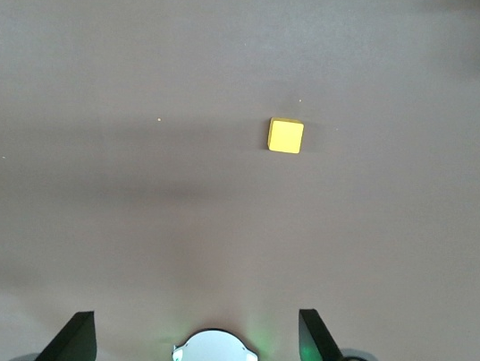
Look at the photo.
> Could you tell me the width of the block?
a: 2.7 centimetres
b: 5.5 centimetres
b
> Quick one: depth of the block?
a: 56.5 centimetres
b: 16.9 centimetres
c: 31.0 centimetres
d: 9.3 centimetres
a
